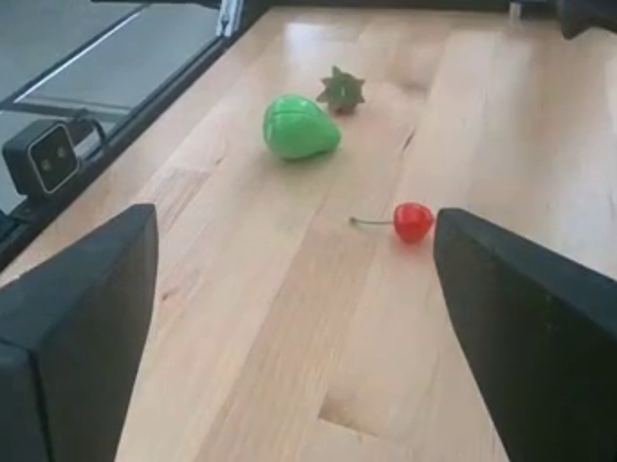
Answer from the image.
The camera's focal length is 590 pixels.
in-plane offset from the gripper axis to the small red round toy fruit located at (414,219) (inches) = 4 to the right and 4 down
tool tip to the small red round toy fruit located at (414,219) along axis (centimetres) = 23
